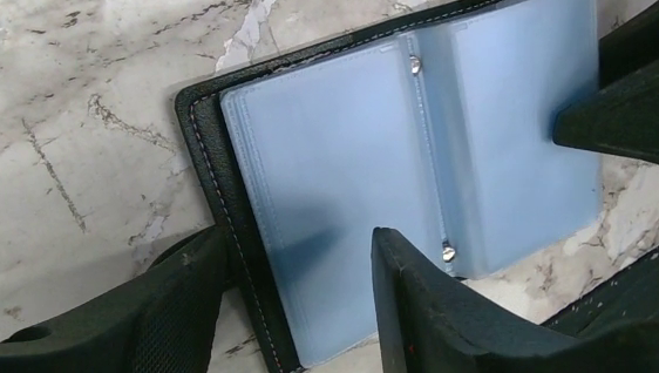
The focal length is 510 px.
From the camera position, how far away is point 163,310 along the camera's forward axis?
0.089 m

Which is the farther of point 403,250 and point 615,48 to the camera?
point 615,48

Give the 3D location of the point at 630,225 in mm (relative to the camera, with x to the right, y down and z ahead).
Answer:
(154, 20, 260)

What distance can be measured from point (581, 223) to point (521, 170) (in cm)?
4.3

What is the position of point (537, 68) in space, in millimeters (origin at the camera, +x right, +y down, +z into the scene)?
(72, -41, 174)

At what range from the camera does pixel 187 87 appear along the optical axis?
13.7 centimetres

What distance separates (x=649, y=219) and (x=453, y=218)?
0.148 meters

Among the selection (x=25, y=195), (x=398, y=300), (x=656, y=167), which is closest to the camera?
(x=398, y=300)

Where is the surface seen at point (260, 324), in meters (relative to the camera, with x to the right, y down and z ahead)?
(-0.022, 0.044, 0.162)

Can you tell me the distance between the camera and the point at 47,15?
4.69 inches

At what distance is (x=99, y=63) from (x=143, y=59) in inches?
0.43

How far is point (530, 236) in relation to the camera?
0.638 feet

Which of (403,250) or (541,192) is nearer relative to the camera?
(403,250)

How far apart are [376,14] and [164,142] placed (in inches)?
3.05

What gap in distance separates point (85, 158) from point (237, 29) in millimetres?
54

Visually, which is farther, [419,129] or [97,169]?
[419,129]

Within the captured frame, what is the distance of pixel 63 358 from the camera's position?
0.182 feet

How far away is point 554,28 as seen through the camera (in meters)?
0.173

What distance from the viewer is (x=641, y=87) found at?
15.9cm

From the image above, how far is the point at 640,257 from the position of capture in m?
0.274

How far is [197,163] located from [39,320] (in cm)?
5.9

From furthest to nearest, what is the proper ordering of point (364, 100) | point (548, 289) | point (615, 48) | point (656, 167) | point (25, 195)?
1. point (656, 167)
2. point (548, 289)
3. point (615, 48)
4. point (364, 100)
5. point (25, 195)

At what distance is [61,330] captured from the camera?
7.5 cm
